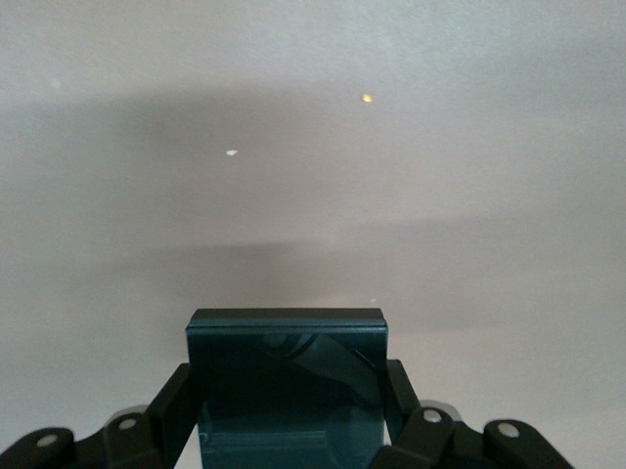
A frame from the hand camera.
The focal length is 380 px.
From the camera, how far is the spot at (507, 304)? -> The depth is 263 millimetres.
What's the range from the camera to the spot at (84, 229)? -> The camera is 228 millimetres from the spot at (84, 229).
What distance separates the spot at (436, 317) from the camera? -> The camera is 265 millimetres from the spot at (436, 317).
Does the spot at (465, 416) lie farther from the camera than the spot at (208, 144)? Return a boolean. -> true
